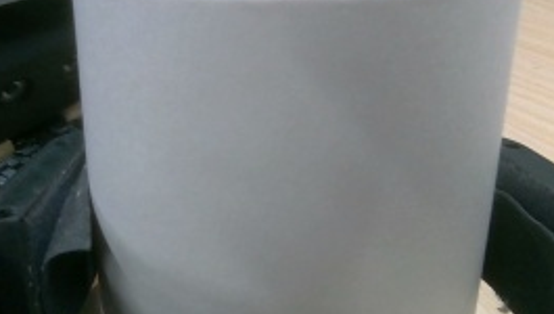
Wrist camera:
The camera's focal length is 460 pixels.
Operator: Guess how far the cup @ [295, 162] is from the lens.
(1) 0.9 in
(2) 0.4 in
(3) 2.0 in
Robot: (3)
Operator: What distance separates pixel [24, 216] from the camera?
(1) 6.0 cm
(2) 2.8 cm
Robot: (1)
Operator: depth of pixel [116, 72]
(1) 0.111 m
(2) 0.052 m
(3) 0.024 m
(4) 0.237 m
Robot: (2)
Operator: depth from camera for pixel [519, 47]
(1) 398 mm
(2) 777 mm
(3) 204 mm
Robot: (1)
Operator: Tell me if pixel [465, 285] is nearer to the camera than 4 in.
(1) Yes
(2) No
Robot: (1)
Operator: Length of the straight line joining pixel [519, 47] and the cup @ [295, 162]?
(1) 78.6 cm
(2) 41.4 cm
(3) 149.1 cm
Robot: (2)
